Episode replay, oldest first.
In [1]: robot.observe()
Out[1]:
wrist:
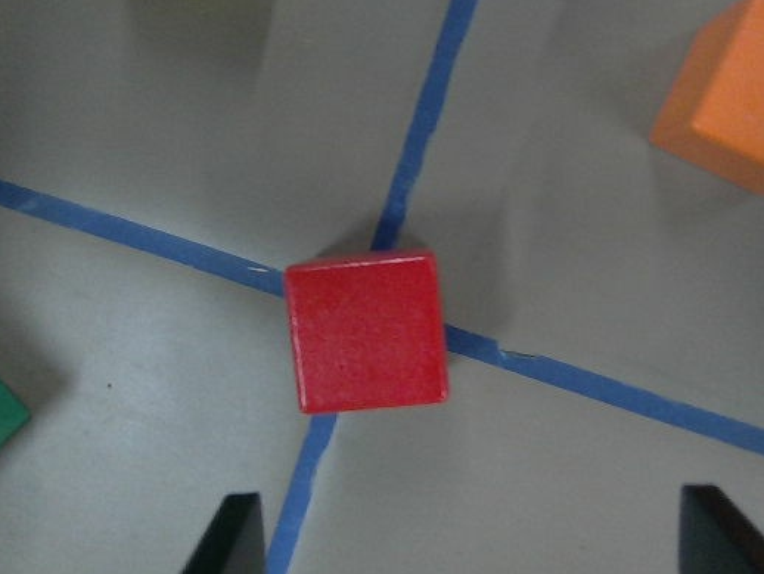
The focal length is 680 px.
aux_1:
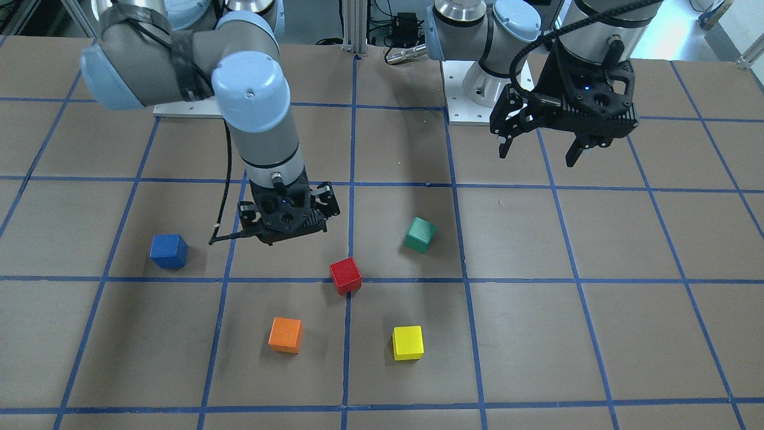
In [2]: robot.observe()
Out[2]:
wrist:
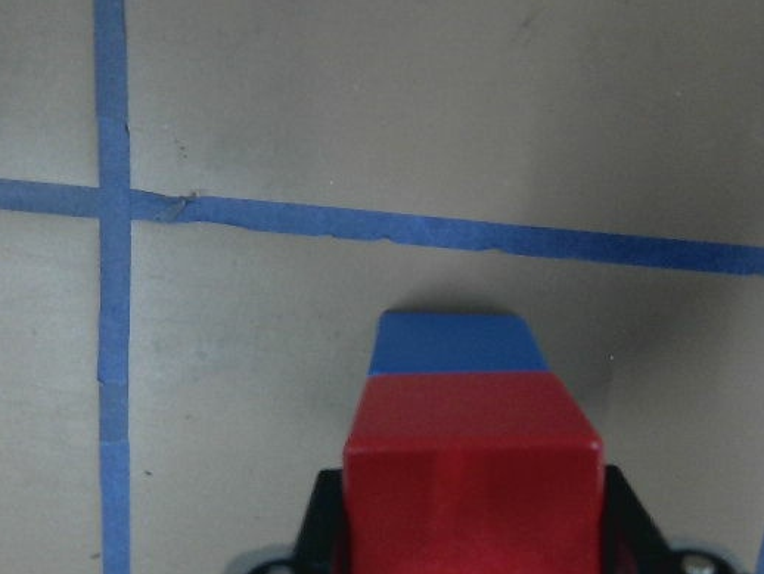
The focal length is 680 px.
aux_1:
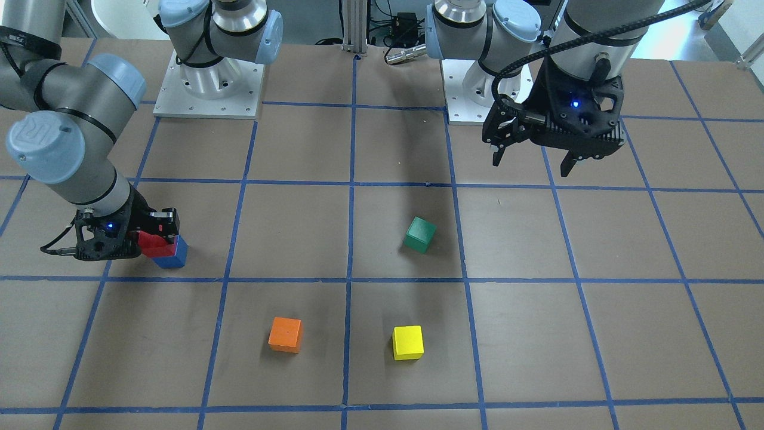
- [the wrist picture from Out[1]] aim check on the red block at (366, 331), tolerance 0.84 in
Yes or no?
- no
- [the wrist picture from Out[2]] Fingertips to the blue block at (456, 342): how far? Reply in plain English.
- 2.1 in away.
